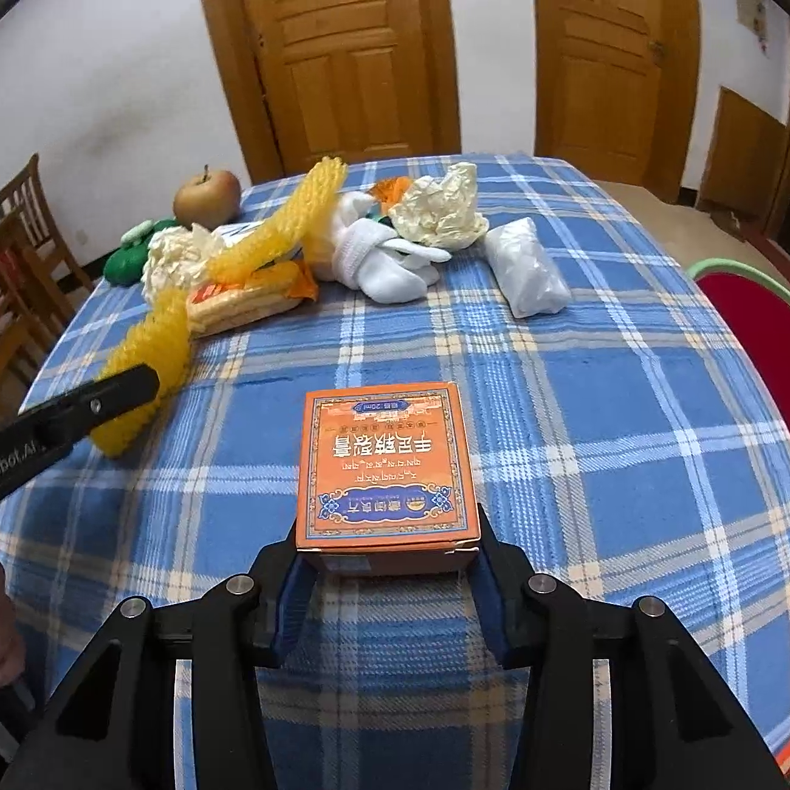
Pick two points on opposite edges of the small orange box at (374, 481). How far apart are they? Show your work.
Real size ≈ 4.3 cm
Edges: (298, 487), (471, 474)
Size in the image = √((471 − 298)² + (487 − 474)²) = 173 px
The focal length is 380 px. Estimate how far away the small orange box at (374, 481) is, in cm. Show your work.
Depth = focal length × real size ÷ size in the image = 380 × 4.3 ÷ 173 = 9.4 cm
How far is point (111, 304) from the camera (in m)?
0.263
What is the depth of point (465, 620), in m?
0.108
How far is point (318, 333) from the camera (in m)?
0.194
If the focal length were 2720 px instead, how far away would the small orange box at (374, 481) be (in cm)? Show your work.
Depth = focal length × real size ÷ size in the image = 2720 × 4.3 ÷ 173 = 67.6 cm
